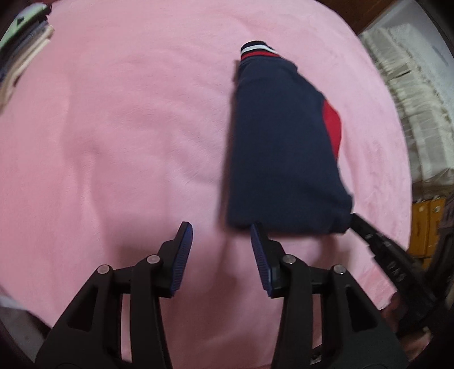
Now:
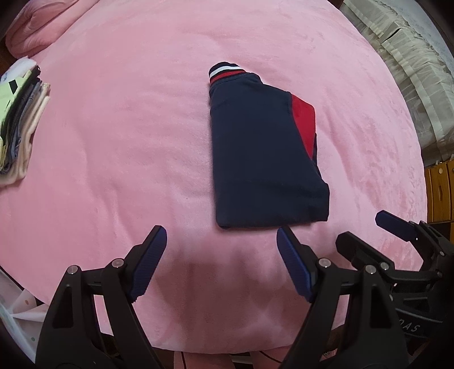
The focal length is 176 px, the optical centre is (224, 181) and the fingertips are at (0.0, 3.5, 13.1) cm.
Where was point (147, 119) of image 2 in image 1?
[157, 78]
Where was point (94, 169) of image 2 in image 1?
[73, 124]
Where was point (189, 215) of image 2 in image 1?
[188, 205]
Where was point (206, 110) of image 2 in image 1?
[229, 85]
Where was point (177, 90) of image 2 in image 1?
[200, 57]
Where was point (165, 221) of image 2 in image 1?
[155, 209]
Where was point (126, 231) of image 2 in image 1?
[96, 214]
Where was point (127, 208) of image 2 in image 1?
[105, 183]
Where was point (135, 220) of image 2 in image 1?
[112, 201]
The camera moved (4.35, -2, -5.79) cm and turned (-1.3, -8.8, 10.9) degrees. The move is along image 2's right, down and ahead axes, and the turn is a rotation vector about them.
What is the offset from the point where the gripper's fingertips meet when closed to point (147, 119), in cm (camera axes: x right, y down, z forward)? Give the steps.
Same point in image 1: (157, 78)
Lens distortion: too large to triangulate
Depth by eye ≈ 24.8 cm
Right of the camera ≈ -12.2 cm
Down from the camera ≈ -9.8 cm
Offset = (right, down, depth) - fingertips = (-12.2, -9.8, 24.8) - (0.0, 3.5, 13.1) = (-12.2, -13.3, 11.7) cm
Between the fingers? no
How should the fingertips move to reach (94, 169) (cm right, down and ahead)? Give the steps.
Same point in image 1: (73, 124)
Lens distortion: too large to triangulate
Depth by eye ≈ 24.0 cm
Right of the camera ≈ -22.3 cm
Down from the camera ≈ -2.0 cm
Offset = (right, down, depth) - fingertips = (-22.3, -2.0, 24.0) - (0.0, 3.5, 13.1) = (-22.3, -5.5, 10.9) cm
Between the fingers? no
